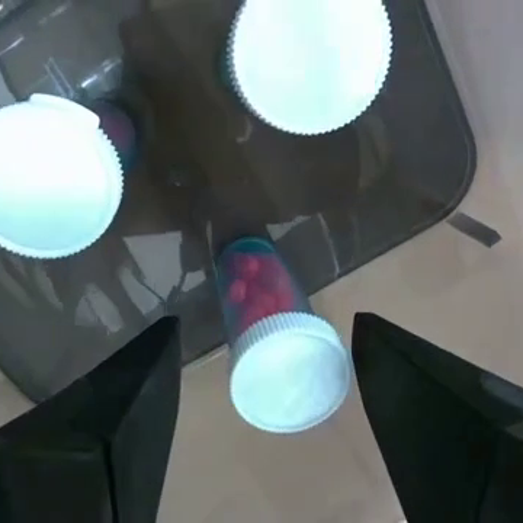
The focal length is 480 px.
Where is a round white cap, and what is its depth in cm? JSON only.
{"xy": [311, 45], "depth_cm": 7.8}
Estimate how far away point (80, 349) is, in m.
0.17
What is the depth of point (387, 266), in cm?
16.4
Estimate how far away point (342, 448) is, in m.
0.19
